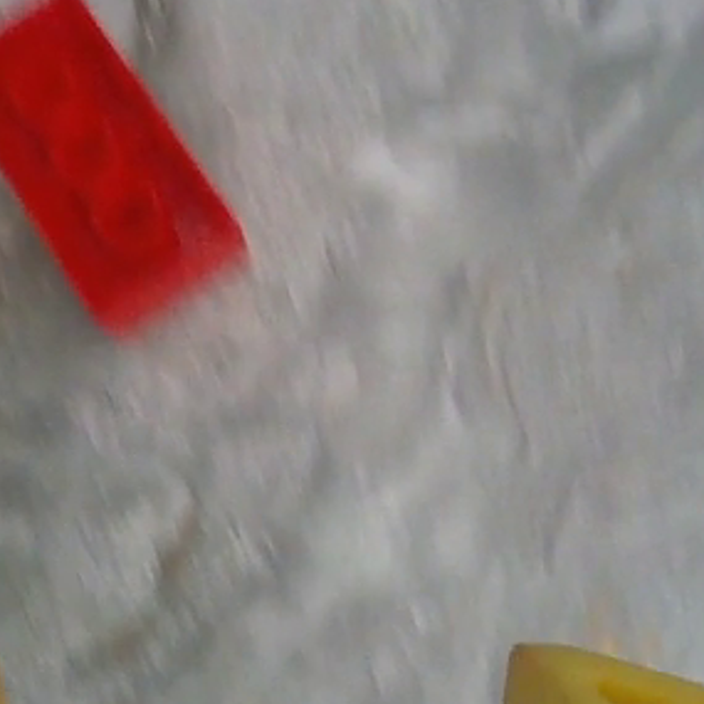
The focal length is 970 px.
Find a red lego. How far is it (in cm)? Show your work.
Location: (137, 226)
Endpoints: (2, 25), (182, 294)
Size in the image = √((182 - 2)² + (294 - 25)²) = 324 px
True size ≈ 6.5 cm
Depth = focal length · true size / size in the image = 970 · 6.5 / 324 = 19.5 cm
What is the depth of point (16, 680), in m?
0.183
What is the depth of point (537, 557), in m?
0.179
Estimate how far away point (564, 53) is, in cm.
20.1
